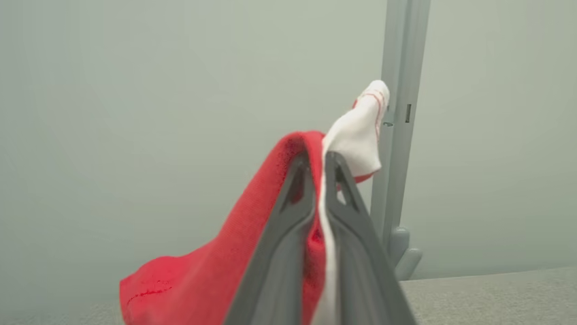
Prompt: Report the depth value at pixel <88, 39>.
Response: ~433 mm

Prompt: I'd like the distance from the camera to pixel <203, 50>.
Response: ~438 mm

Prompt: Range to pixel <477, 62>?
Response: ~447 mm

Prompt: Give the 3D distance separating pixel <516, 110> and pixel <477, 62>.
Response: ~99 mm

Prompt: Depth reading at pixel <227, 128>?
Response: ~476 mm

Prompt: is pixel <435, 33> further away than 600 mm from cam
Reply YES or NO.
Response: NO

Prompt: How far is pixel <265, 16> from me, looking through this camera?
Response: ~424 mm

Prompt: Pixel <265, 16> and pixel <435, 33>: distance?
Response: ~236 mm

